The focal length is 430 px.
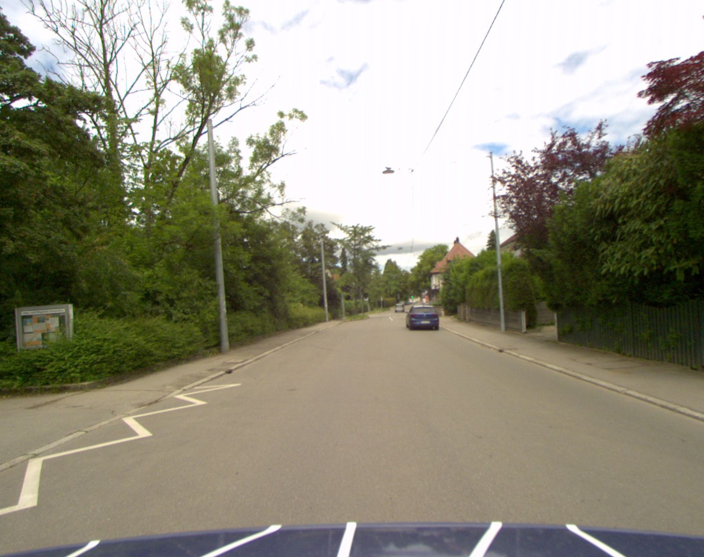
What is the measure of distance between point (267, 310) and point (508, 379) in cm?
1733

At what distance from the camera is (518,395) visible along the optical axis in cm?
749

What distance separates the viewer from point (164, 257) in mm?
18622

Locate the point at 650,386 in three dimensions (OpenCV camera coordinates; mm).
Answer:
(5390, 1946, 7581)

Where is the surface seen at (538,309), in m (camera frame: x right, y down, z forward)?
(8.00, 1.34, 18.18)

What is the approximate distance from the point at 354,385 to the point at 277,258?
15892 millimetres

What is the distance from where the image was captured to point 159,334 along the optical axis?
11887 mm

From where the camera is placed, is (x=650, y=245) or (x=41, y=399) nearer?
(x=650, y=245)

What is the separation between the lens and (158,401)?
28.1 ft

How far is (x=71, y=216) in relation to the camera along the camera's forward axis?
10412 mm

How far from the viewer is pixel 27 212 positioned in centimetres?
928

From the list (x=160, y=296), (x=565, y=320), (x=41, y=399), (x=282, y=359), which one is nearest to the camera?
(x=41, y=399)

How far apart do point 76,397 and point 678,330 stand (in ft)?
40.7

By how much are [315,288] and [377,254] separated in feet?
35.9

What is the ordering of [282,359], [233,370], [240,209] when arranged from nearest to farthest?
1. [233,370]
2. [282,359]
3. [240,209]

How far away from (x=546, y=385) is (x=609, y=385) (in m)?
1.09

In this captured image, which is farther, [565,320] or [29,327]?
[565,320]

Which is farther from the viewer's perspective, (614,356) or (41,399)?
(614,356)

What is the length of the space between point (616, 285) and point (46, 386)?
1289 centimetres

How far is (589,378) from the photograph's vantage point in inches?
342

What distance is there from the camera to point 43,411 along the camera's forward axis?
7837 mm

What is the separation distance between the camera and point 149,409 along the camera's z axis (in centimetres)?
798

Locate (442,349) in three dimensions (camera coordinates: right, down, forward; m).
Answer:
(3.30, 2.58, 15.36)
